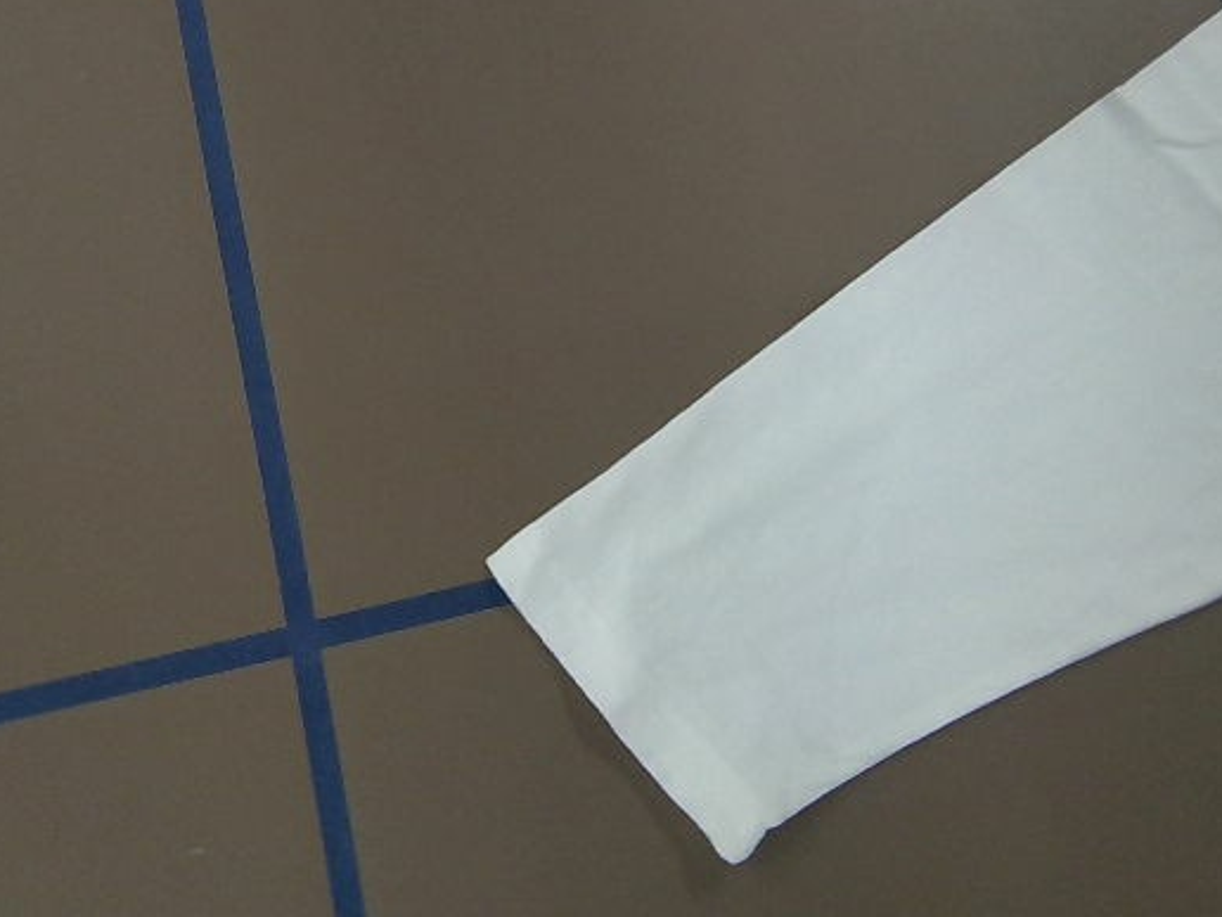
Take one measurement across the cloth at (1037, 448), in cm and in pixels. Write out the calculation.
Physical span ≈ 15.9 cm
Edge pixels: (893, 251), (1161, 618)
Span in the image = √((1161 - 893)² + (618 - 251)²) = 454 px
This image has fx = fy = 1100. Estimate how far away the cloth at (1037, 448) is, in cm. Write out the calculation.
Distance from the camera = focal length · physical span / span in the image = 1100 · 15.9 / 454 = 38.5 cm
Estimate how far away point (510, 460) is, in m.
0.39
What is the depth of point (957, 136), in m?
0.42
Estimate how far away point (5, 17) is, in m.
0.42
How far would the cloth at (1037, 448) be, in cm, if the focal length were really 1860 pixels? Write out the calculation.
Distance from the camera = focal length · physical span / span in the image = 1860 · 15.9 / 454 = 65.1 cm
